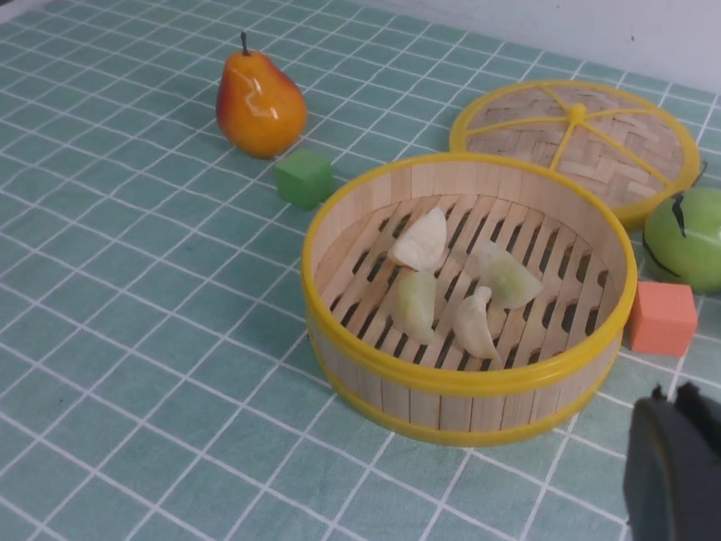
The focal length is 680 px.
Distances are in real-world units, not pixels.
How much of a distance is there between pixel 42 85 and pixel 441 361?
0.574m

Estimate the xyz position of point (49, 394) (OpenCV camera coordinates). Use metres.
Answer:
(-0.204, 0.082, 0.464)

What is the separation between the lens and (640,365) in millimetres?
449

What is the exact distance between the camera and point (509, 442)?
1.352ft

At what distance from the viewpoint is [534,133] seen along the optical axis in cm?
59.5

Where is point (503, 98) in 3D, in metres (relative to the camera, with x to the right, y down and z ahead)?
(0.139, -0.167, 0.658)

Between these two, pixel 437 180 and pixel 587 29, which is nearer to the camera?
pixel 437 180

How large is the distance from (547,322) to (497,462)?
10.2cm

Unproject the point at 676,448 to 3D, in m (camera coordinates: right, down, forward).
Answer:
(0.043, 0.024, 0.090)

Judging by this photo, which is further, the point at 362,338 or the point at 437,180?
the point at 437,180

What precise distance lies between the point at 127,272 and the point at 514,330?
0.302 metres

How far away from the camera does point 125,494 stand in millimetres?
407

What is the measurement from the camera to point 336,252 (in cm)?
50.4

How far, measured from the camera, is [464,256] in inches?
19.54

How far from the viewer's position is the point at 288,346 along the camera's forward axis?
1.572 feet

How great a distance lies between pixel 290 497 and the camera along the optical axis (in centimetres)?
39.8

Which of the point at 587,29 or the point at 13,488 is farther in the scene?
the point at 587,29

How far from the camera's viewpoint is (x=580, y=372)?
392mm

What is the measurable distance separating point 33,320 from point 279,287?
0.177 metres

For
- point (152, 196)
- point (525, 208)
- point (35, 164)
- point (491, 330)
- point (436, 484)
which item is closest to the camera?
point (436, 484)

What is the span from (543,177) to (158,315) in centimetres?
30.3

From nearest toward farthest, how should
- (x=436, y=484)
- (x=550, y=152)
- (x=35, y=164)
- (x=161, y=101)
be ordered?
1. (x=436, y=484)
2. (x=550, y=152)
3. (x=35, y=164)
4. (x=161, y=101)

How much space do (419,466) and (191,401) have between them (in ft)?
0.508
